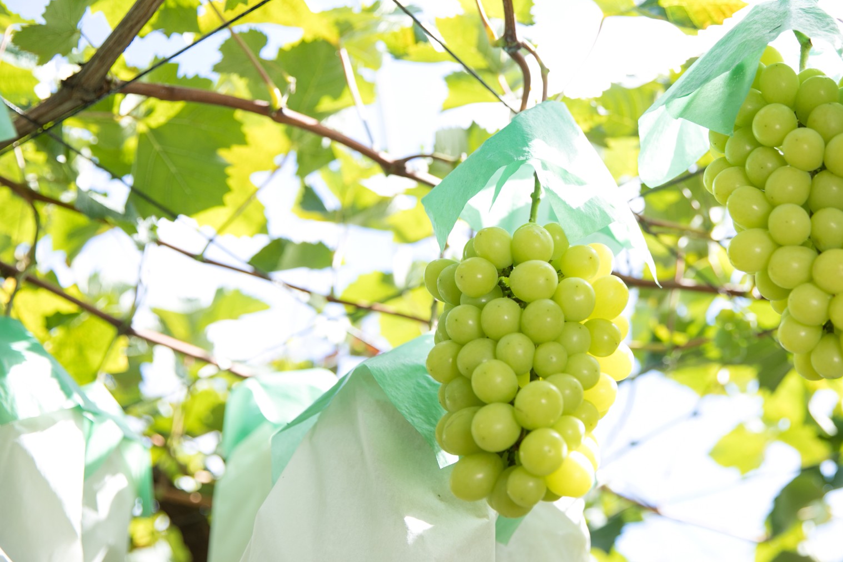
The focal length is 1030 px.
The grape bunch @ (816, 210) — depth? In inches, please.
24.2 in
